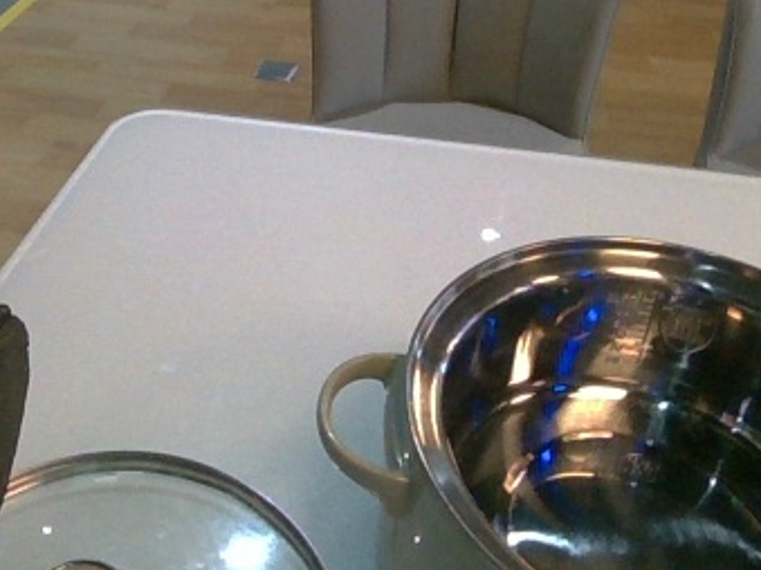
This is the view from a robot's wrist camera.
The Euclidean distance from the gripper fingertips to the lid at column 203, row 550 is 413 mm.
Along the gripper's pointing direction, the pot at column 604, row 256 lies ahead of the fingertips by 290 mm.
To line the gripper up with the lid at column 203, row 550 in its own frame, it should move 65 mm to the left and 342 mm down.
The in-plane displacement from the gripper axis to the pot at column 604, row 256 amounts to 141 mm to the right and 201 mm down.
